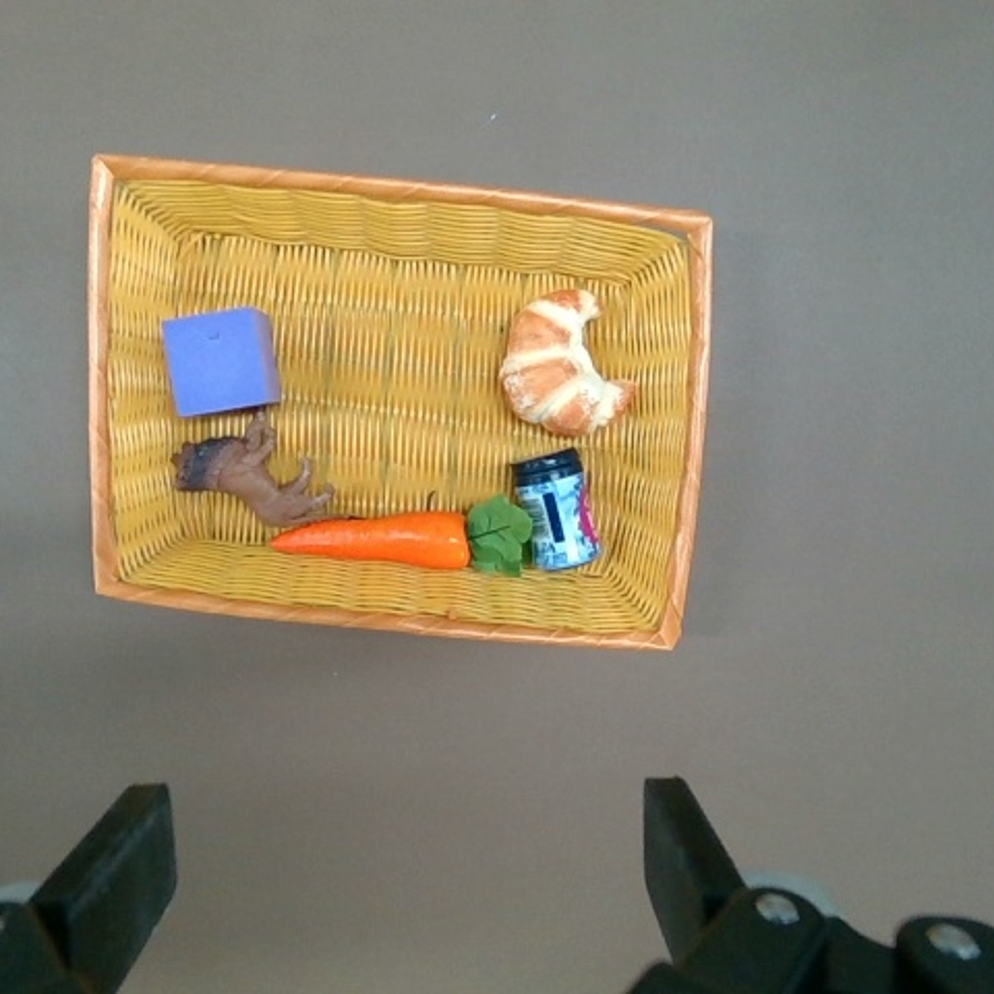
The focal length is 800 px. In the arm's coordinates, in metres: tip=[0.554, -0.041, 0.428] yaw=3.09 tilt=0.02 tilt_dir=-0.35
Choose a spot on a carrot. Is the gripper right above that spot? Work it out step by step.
Carrot: at (421, 537)
Spot straight below the gripper: (456, 526)
Gap right in the image ≈ -0.024 m
Gap up in the image ≈ -0.007 m
Image right, in the arm's axes = (cos(yaw), sin(yaw)) = (cos(3.09), sin(3.09)) = (-0.999, 0.052)
Image up, in the arm's axes = (-sin(yaw), cos(yaw)) = (-0.052, -0.999)
Move = gap right × image right + gap up × image up = -0.024 × (-0.999, 0.052) + (-0.007) × (-0.052, -0.999) = (0.024, 0.006) m
New position = tip + move = (0.554, -0.041) + (0.024, 0.006) = (0.578, -0.035) m
Length of the move = √(0.024² + 0.006²) = 0.025 m
Lined up (within 0.02 m)? 0.025 ≥ 0.02, so no
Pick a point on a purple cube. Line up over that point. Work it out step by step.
Purple cube: at (218, 353)
Spot straight below the gripper: (456, 526)
Gap right in the image ≈ -0.146 m
Gap up in the image ≈ 0.117 m
Image right, in the arm's axes = (cos(yaw), sin(yaw)) = (cos(3.09), sin(3.09)) = (-0.999, 0.052)
Image up, in the arm's axes = (-sin(yaw), cos(yaw)) = (-0.052, -0.999)
Move = gap right × image right + gap up × image up = -0.146 × (-0.999, 0.052) + 0.117 × (-0.052, -0.999) = (0.140, -0.124) m
New position = tip + move = (0.554, -0.041) + (0.140, -0.124) = (0.694, -0.165) m
Length of the move = √(0.140² + (-0.124)²) = 0.187 m
Lined up before moving (within 0.02 m)? 0.187 ≥ 0.02, so no
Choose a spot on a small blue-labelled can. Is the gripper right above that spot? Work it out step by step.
Small blue-labelled can: at (549, 481)
Spot straight below the gripper: (456, 526)
Gap right in the image ≈ 0.062 m
Gap up in the image ≈ 0.031 m
Image right, in the arm's axes = (cos(yaw), sin(yaw)) = (cos(3.09), sin(3.09)) = (-0.999, 0.052)
Image up, in the arm's axes = (-sin(yaw), cos(yaw)) = (-0.052, -0.999)
Move = gap right × image right + gap up × image up = 0.062 × (-0.999, 0.052) + 0.031 × (-0.052, -0.999) = (-0.064, -0.028) m
New position = tip + move = (0.554, -0.041) + (-0.064, -0.028) = (0.490, -0.069) m
Length of the move = √((-0.064)² + (-0.028)²) = 0.070 m
Lined up (within 0.02 m)? 0.070 ≥ 0.02, so no
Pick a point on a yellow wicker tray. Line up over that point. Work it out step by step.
Yellow wicker tray: at (392, 284)
Spot straight below the gripper: (456, 526)
Gap right in the image ≈ -0.043 m
Gap up in the image ≈ 0.166 m
Image right, in the arm's axes = (cos(yaw), sin(yaw)) = (cos(3.09), sin(3.09)) = (-0.999, 0.052)
Image up, in the arm's axes = (-sin(yaw), cos(yaw)) = (-0.052, -0.999)
Move = gap right × image right + gap up × image up = -0.043 × (-0.999, 0.052) + 0.166 × (-0.052, -0.999) = (0.034, -0.168) m
New position = tip + move = (0.554, -0.041) + (0.034, -0.168) = (0.588, -0.209) m
Length of the move = √(0.034² + (-0.168)²) = 0.171 m
Lined up before moving (within 0.02 m)? 0.171 ≥ 0.02, so no
